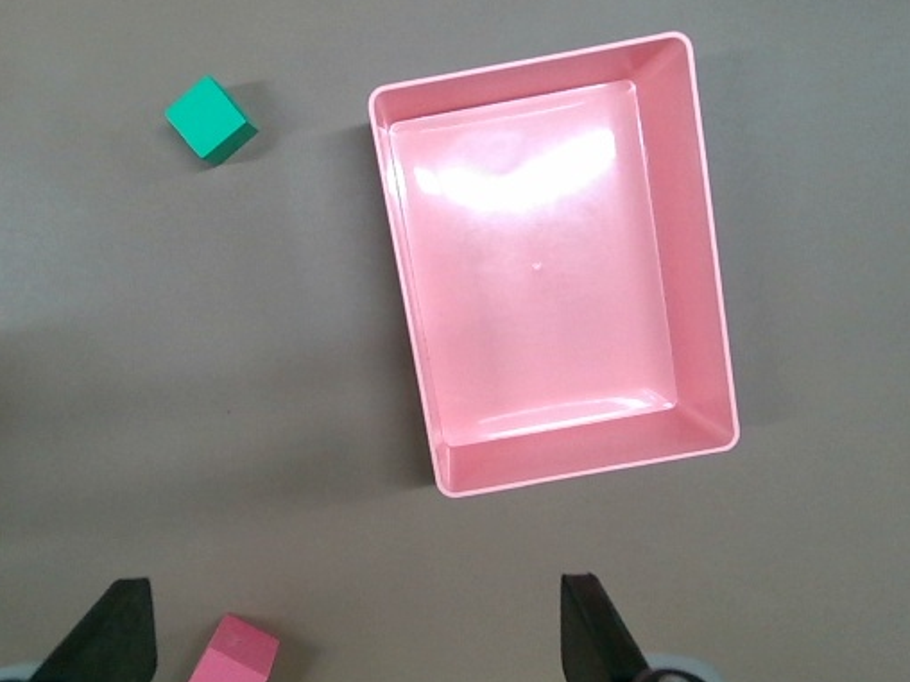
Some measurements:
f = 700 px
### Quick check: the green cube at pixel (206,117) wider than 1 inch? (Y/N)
Y.

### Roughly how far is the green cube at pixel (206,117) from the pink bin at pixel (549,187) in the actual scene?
Roughly 11.7 inches in a straight line.

